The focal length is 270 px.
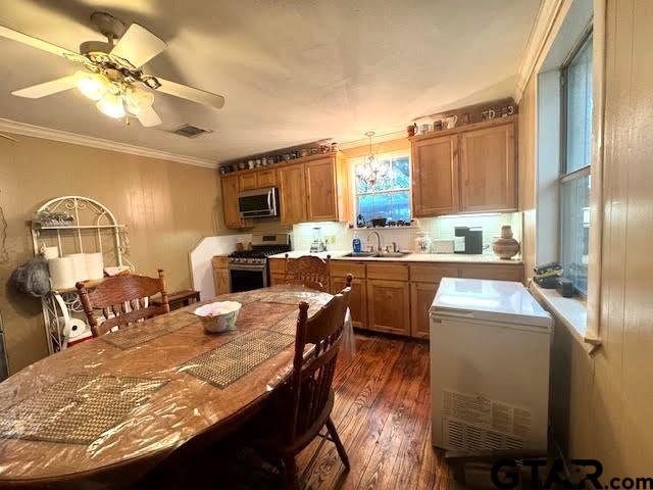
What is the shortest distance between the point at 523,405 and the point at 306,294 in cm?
136

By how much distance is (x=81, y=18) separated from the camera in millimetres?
1316

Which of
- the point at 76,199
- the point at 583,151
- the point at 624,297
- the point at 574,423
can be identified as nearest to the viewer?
the point at 624,297

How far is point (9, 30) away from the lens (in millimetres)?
1067

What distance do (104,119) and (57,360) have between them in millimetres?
2322

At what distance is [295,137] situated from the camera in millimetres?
3277

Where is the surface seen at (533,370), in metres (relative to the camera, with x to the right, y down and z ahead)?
(0.99, 0.60, 1.29)

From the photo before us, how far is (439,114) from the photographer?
2.79 metres

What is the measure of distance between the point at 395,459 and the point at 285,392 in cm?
85

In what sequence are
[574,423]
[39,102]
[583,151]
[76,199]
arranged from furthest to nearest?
1. [76,199]
2. [39,102]
3. [583,151]
4. [574,423]

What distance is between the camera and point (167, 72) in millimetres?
1788

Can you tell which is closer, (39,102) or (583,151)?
(583,151)

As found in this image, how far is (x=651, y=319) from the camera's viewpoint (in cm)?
68

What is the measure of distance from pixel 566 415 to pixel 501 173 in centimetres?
198

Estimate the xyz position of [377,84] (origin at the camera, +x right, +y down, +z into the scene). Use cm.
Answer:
(39, -125, 209)

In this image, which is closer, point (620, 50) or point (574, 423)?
point (620, 50)

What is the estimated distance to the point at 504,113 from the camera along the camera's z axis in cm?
249

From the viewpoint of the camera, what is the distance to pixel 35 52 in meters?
1.52

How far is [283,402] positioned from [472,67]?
7.99 ft

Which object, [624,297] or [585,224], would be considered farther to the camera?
[585,224]

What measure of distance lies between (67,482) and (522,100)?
3.22 m

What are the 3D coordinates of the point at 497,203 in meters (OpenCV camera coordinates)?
(1.63, -0.39, 2.56)

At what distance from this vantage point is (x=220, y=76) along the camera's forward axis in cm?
186
